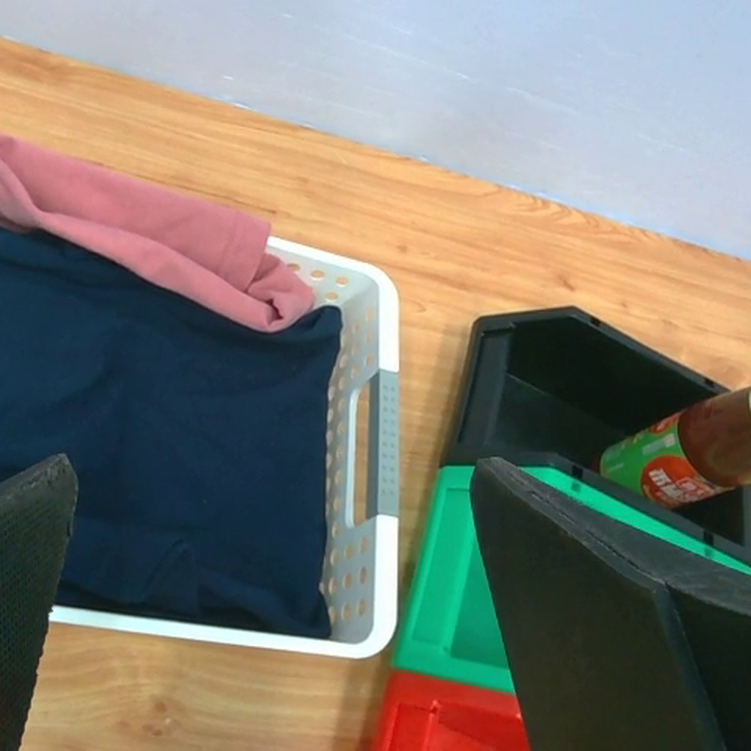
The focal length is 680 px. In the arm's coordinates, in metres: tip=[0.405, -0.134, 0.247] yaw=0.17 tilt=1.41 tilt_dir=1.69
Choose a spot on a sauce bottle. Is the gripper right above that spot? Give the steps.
Sauce bottle: at (743, 431)
Going straight down, the gripper lands at: (160, 612)
Gap right in the picture ≈ 0.298 m
Gap up in the picture ≈ 0.106 m
Picture right, in the arm's axes = (cos(yaw), sin(yaw)) = (cos(0.17), sin(0.17)) = (0.986, 0.169)
Picture up, in the arm's axes = (-sin(yaw), cos(yaw)) = (-0.169, 0.986)
Move = gap right × picture right + gap up × picture up = 0.298 × (0.986, 0.169) + 0.106 × (-0.169, 0.986) = (0.276, 0.155) m
Goal = tip + move = (0.405, -0.134) + (0.276, 0.155) = (0.681, 0.021) m
Length of the move = √(0.276² + 0.155²) = 0.317 m
Lined up (within 0.02 m)? 0.317 ≥ 0.02, so no
